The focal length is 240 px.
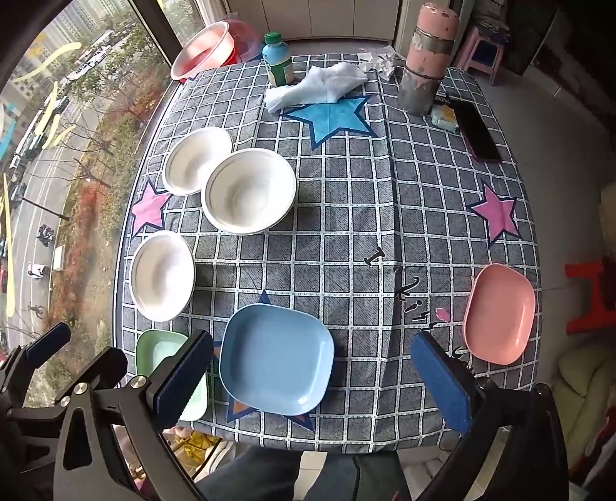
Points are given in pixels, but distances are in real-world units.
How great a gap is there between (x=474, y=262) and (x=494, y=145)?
265mm

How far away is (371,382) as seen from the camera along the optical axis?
29.2cm

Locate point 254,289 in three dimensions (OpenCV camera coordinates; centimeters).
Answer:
(-7.7, 3.7, 32.9)

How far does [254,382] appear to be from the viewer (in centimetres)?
29.2

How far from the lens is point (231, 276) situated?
0.336m

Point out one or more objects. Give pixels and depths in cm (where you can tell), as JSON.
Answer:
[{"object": "tablecloth", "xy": [347, 216], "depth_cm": 33.8}, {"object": "blue plate", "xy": [276, 358], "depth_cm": 30.0}, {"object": "flask", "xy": [426, 58]}, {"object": "rag", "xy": [316, 87], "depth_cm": 35.2}]

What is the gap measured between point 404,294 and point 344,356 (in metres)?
0.119

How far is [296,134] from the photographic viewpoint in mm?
371

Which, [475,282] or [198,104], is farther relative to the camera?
[198,104]

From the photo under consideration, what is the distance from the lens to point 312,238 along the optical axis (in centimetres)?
33.7

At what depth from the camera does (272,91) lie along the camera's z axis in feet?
1.182

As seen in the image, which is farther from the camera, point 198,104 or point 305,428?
point 198,104

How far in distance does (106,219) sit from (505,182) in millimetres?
1577

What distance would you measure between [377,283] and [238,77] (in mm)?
537

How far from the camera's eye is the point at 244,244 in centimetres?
34.1

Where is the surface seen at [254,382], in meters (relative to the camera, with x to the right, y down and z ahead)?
(-0.074, 0.165, 0.292)

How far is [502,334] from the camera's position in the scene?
279 mm
